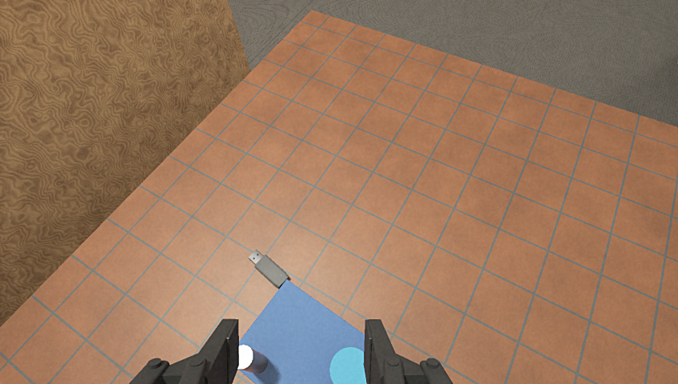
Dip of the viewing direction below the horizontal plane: 60°
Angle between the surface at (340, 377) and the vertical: 90°
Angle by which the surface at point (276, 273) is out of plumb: 89°
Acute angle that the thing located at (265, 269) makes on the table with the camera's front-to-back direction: 44°
